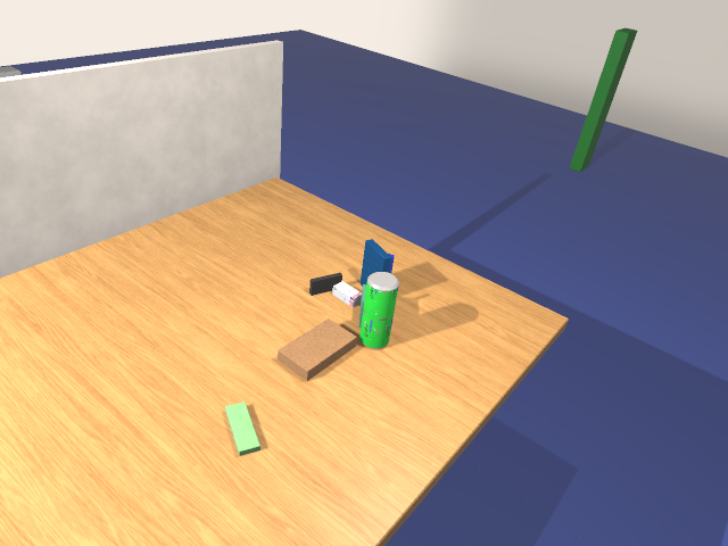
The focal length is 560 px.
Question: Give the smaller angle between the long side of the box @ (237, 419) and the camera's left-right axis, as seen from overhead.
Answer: ~66 deg

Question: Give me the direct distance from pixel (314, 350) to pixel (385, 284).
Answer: ~161 mm

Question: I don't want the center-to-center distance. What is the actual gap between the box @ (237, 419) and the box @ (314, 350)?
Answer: ~103 mm

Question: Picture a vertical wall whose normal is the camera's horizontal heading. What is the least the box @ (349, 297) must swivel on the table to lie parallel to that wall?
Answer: ~43 deg

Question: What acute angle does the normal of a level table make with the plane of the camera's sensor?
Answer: ~34 deg

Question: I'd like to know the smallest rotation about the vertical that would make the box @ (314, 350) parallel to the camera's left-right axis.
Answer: ~50 deg

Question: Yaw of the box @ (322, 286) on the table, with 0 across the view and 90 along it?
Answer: ~30 deg

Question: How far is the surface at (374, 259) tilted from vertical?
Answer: ~1 deg

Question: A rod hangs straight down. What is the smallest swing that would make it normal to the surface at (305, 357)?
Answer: ~0 deg

